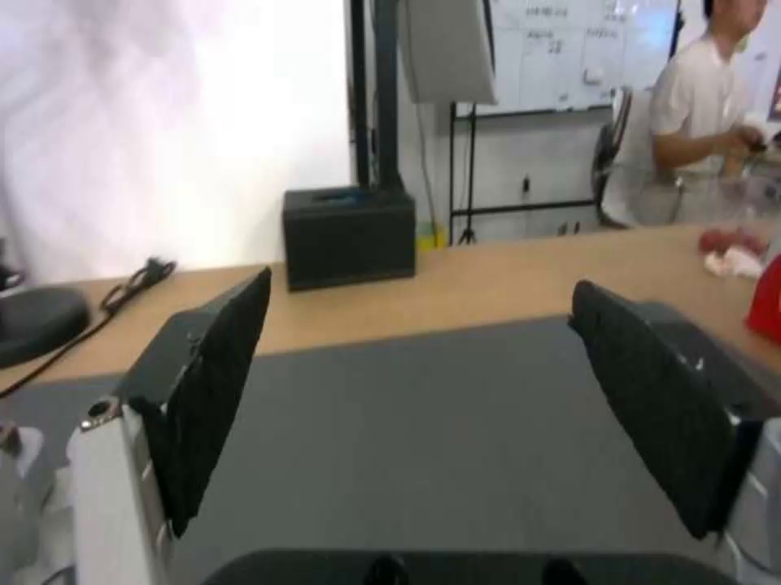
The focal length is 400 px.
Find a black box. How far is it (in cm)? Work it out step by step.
Pixel: (348, 234)
Edge pixels: (285, 241), (415, 232)
Span in pixels = sqrt((415 - 285)^2 + (241 - 232)^2) = 130 px
Real span: about 19.3 cm
Distance = focal length * real span / span in pixels = 400 * 19.3 / 130 = 59.4 cm
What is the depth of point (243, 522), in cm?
29.0
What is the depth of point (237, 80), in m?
0.61
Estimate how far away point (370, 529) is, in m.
0.28
